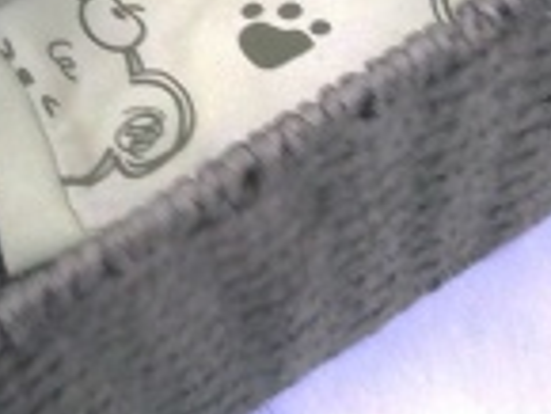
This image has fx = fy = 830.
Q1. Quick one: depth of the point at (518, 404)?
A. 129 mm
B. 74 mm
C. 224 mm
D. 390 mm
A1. C

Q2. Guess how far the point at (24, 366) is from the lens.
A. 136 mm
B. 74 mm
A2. A

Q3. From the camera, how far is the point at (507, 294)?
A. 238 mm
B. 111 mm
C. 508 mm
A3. A

